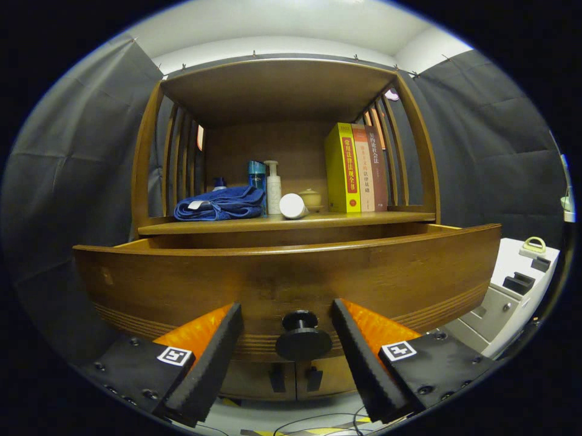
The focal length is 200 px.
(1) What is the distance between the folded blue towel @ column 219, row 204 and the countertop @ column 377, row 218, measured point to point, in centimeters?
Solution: About 30.2 centimeters, straight-line.
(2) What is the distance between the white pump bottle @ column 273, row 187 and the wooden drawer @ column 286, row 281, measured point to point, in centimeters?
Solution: About 49.4 centimeters, straight-line.
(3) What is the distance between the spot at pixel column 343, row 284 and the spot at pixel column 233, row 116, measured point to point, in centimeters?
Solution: About 69.5 centimeters, straight-line.
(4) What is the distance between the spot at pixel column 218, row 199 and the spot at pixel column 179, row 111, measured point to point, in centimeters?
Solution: About 37.5 centimeters, straight-line.
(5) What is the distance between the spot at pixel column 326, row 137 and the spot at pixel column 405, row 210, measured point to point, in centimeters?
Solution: About 39.5 centimeters, straight-line.
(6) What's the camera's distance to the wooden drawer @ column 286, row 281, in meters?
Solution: Maybe 0.148 meters.
